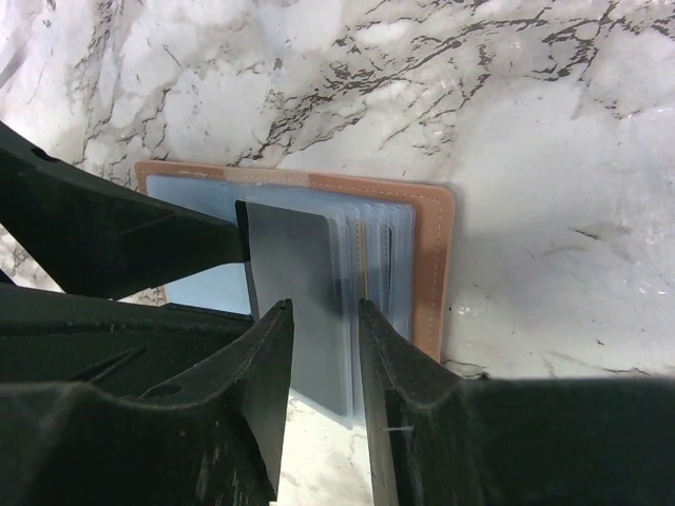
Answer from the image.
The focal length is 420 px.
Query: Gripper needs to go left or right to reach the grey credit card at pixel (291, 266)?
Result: Left.
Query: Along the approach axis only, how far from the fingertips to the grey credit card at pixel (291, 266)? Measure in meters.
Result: 0.018 meters.
